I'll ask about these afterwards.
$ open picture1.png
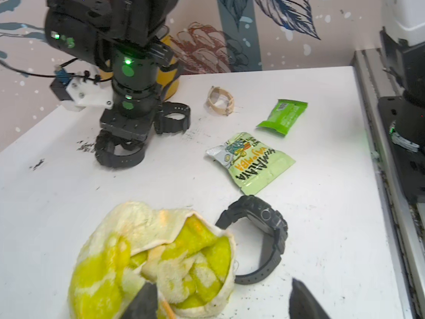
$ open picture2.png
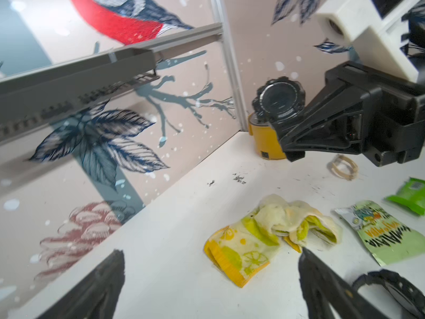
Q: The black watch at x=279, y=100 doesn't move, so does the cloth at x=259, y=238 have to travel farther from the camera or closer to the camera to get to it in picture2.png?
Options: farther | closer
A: closer
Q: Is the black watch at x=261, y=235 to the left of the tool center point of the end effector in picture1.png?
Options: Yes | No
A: No
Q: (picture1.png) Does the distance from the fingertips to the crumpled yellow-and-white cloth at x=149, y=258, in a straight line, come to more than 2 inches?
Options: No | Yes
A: Yes
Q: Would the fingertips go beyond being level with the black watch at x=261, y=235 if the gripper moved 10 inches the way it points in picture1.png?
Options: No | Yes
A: Yes
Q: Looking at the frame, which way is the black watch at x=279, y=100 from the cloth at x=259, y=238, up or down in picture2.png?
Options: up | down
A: up
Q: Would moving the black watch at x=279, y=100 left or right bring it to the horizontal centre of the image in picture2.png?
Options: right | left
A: left
